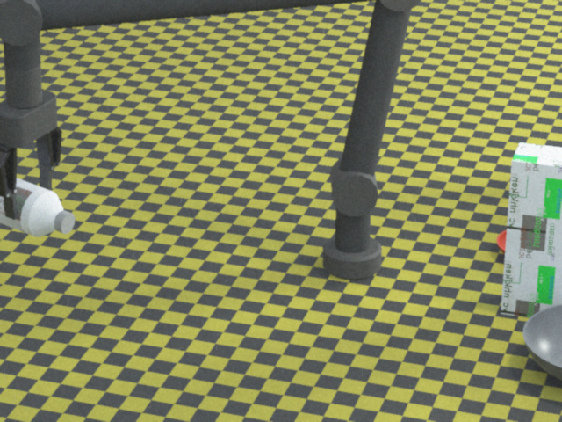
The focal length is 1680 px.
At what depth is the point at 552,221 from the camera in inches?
86.52

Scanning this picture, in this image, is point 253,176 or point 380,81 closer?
point 380,81

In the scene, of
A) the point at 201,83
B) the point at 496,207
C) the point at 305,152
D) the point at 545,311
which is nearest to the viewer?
the point at 545,311

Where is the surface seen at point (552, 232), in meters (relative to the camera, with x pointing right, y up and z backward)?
(0.356, -0.028, -2.204)

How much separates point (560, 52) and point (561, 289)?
40.31 inches

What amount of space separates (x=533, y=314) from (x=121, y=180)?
0.730 metres

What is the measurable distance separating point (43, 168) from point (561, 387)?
0.776 meters

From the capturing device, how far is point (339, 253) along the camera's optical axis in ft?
7.738

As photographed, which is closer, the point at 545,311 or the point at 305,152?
the point at 545,311

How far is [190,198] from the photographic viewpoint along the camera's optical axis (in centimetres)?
259.5

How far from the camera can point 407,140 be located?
2.797 metres

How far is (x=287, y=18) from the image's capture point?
3327mm

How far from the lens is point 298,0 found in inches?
86.17

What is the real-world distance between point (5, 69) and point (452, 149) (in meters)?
0.843

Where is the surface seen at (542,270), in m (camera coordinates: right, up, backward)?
(0.346, -0.079, -2.232)

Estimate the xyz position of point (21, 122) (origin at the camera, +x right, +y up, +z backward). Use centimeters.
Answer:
(-34.4, 11.7, -223.1)

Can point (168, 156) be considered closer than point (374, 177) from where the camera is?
No

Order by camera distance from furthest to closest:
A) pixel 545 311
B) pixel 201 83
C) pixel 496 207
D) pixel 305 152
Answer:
pixel 201 83 > pixel 305 152 > pixel 496 207 > pixel 545 311

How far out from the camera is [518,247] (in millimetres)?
2228

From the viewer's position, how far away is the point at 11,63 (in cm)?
221.3

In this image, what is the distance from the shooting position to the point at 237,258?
2.420 m

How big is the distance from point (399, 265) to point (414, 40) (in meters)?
0.915

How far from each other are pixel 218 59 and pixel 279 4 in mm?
939
